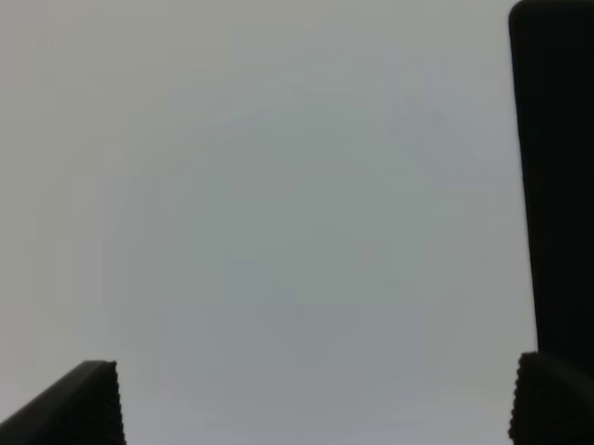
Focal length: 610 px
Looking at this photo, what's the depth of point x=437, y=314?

0.376 metres, roughly.

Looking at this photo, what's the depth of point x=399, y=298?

0.377 metres, roughly.

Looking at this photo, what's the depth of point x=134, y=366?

0.363 metres, roughly.

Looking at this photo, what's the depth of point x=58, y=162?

0.384 metres, roughly.

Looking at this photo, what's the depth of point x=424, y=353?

0.371 metres, roughly.

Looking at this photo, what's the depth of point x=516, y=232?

0.387 metres, roughly.

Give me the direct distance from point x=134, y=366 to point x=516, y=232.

I get 0.248 metres.

